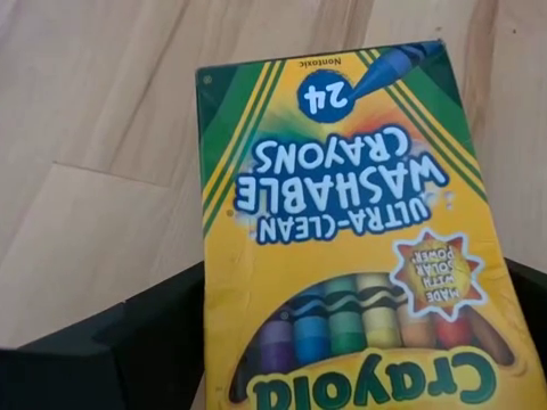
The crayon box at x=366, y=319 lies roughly 28 mm from the fingertips.
